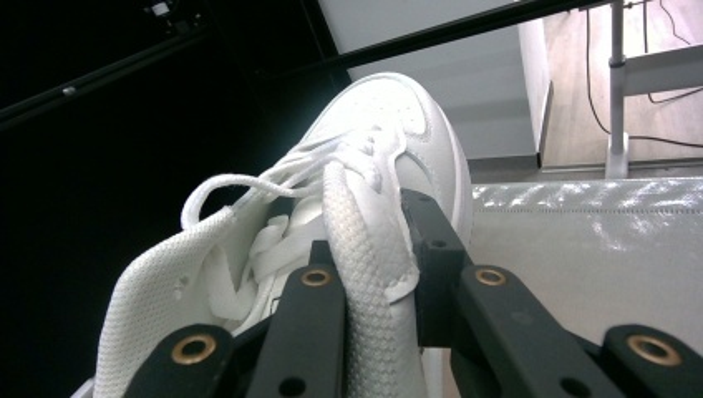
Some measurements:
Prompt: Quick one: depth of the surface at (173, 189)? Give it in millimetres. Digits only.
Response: 1100

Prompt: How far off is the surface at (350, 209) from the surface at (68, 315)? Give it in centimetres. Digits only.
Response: 109.5

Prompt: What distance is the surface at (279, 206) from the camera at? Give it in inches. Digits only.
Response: 5.4

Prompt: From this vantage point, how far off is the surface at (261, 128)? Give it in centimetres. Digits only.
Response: 135.7

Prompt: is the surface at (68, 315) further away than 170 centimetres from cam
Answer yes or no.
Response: No.

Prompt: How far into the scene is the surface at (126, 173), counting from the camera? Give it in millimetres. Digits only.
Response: 999

